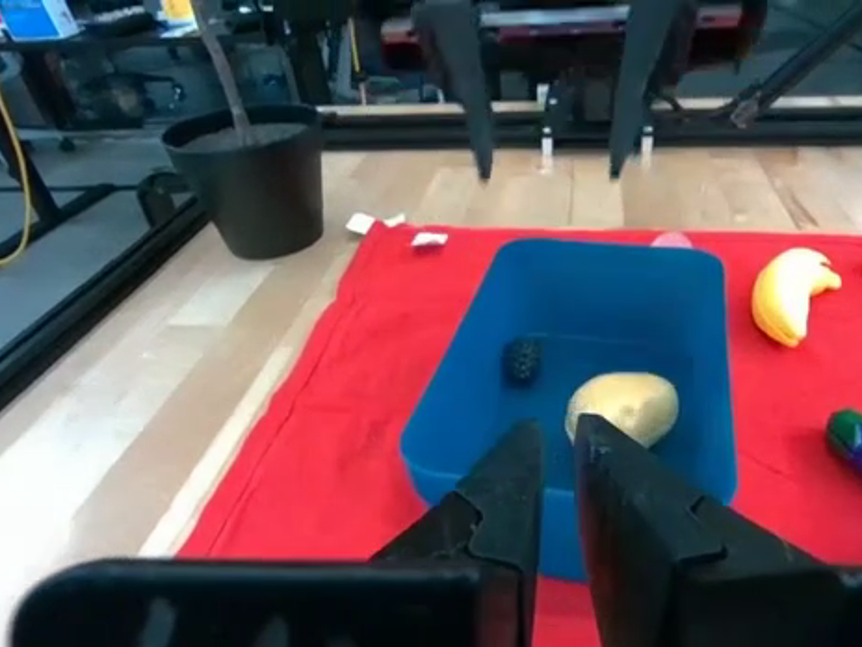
Work out how far left or right the blackberry is from the claw. Answer in millimeters.
=> 1 mm to the left, roughly.
how much do we shift the wrist sideways to center the fingers on the tan toy potato at (630, 398)
Answer in millimeters.
=> For the tan toy potato at (630, 398): 49 mm to the right.
